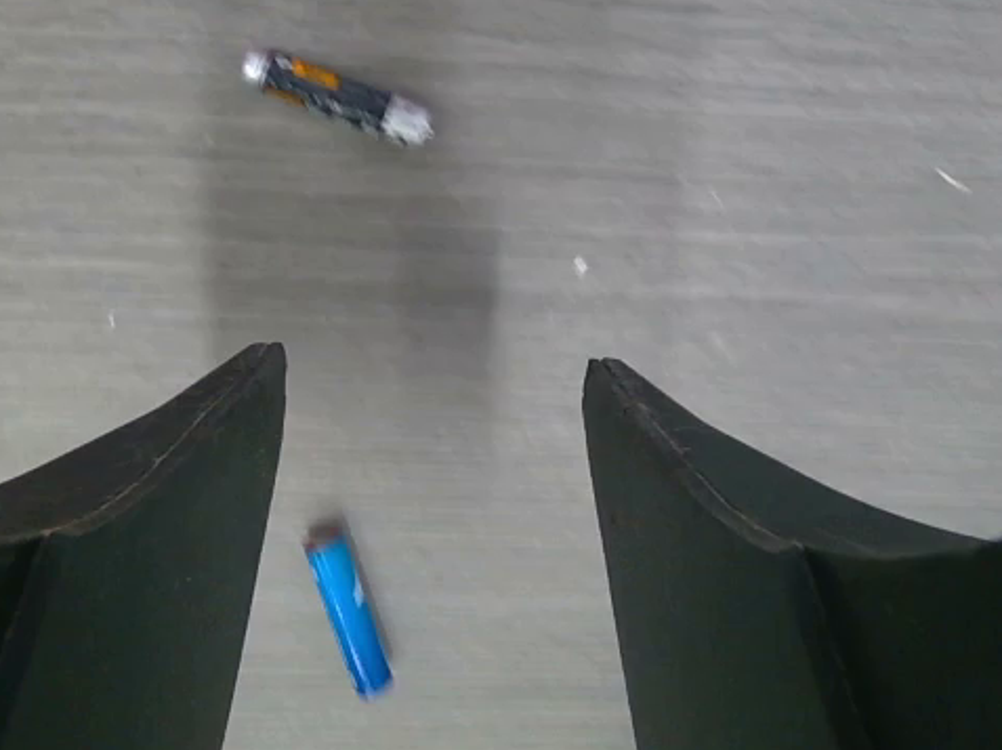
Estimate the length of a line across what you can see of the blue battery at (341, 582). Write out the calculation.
True size ≈ 4.6 cm
Edges: (319, 519), (380, 694)
Size in pixels = √((380 − 319)² + (694 − 519)²) = 185 px
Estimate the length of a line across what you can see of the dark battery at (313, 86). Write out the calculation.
True size ≈ 4.4 cm
Edges: (245, 60), (433, 132)
Size in pixels = √((433 − 245)² + (132 − 60)²) = 201 px
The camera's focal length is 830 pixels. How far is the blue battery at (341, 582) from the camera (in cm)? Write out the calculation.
Distance = focal length × true size / size in pixels = 830 × 4.6 / 185 = 20.6 cm
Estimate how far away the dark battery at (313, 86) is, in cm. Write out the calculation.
Distance = focal length × true size / size in pixels = 830 × 4.4 / 201 = 18.2 cm
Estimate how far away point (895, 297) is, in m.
0.208
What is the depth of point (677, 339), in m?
0.205
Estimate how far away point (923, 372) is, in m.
0.212
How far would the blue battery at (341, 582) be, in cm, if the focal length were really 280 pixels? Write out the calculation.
Distance = focal length × true size / size in pixels = 280 × 4.6 / 185 = 7.0 cm
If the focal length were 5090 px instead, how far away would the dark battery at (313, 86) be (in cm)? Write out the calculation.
Distance = focal length × true size / size in pixels = 5090 × 4.4 / 201 = 111.4 cm
